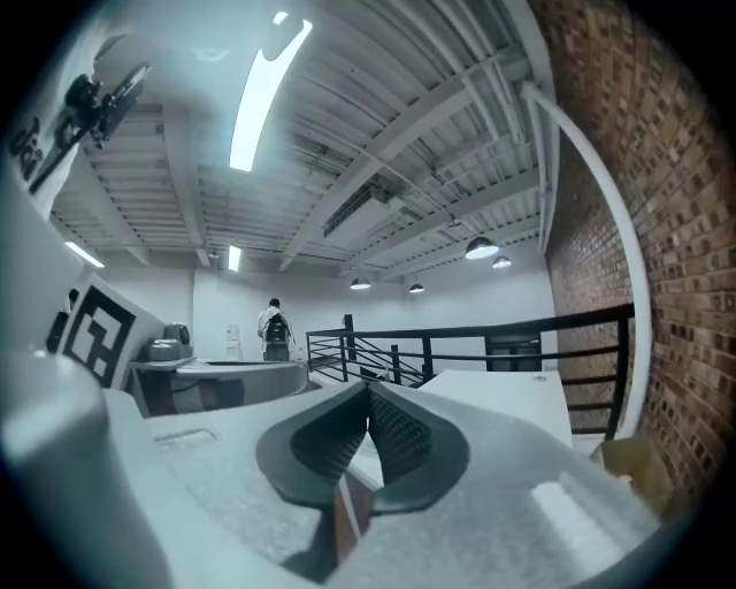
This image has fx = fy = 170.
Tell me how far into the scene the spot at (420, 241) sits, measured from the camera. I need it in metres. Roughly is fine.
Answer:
~4.3 metres.
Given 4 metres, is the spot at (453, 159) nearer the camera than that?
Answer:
Yep.
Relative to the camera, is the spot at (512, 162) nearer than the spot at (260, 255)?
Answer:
Yep.
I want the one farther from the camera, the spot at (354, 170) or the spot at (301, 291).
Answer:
The spot at (301, 291).
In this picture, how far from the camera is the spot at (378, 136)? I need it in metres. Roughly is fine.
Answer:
~1.4 metres.
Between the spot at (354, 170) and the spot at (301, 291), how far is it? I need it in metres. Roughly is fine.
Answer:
~3.7 metres.
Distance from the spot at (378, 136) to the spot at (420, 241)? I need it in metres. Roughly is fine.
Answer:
~3.1 metres.
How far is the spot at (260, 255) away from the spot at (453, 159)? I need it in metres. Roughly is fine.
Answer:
~4.5 metres.
